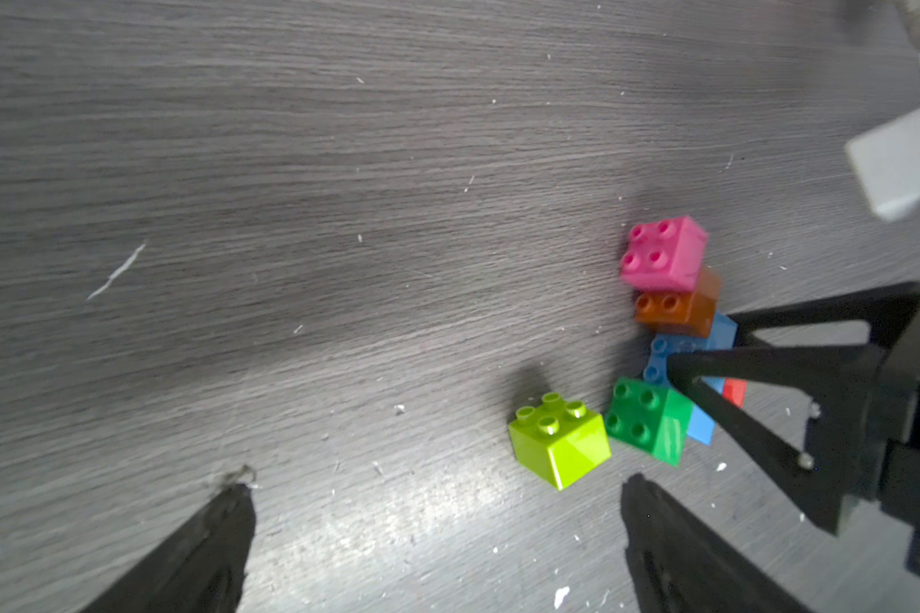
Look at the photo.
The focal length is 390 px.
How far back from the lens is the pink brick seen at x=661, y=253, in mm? 197
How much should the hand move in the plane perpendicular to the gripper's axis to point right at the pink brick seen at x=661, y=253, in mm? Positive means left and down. -115, -13
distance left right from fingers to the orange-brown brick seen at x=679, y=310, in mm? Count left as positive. -127
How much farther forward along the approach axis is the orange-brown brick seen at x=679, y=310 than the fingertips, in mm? 111
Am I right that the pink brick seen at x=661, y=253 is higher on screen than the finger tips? yes
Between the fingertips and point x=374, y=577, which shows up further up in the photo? the fingertips
